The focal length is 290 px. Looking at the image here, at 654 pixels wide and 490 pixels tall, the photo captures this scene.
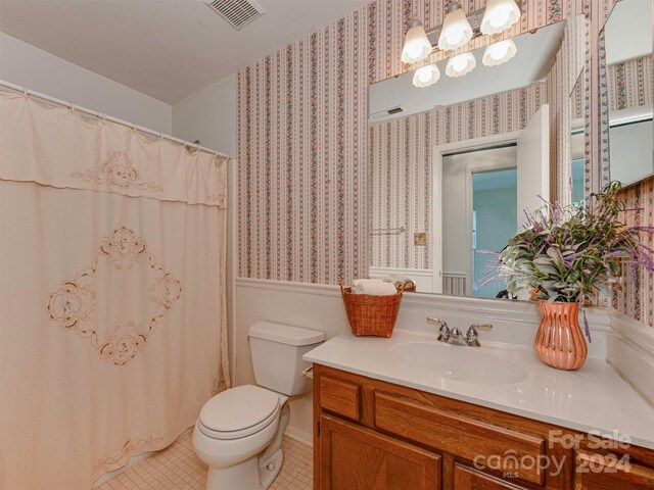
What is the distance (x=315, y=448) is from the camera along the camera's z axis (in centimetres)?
113

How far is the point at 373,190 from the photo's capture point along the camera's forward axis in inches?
60.2

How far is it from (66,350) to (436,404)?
1618 mm

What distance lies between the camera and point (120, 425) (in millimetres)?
1550

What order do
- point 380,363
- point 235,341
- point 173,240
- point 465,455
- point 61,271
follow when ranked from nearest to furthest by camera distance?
1. point 465,455
2. point 380,363
3. point 61,271
4. point 173,240
5. point 235,341

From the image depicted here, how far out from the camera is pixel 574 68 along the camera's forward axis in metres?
1.11

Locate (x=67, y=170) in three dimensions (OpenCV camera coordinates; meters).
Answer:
(-1.21, -0.35, 1.37)

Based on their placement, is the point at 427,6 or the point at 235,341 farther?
the point at 235,341

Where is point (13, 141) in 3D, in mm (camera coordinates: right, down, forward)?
(-1296, -429, 1215)

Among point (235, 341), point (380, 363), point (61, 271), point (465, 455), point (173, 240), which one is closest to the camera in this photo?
point (465, 455)

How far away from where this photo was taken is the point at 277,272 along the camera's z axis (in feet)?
6.20

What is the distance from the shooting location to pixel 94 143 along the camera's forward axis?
1455 millimetres

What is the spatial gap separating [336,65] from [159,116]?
167cm

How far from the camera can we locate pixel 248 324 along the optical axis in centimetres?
203

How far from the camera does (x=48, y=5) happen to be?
4.88 ft

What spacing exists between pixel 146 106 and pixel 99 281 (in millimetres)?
1588

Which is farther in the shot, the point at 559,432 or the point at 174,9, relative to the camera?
the point at 174,9

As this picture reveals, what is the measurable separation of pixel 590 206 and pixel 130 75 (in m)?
2.77

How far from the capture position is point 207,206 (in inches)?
77.5

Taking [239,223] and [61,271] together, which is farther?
[239,223]

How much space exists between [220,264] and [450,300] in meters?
1.50

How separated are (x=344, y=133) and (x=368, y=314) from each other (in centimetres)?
98

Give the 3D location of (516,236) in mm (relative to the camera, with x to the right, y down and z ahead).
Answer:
(688, -32, 1065)
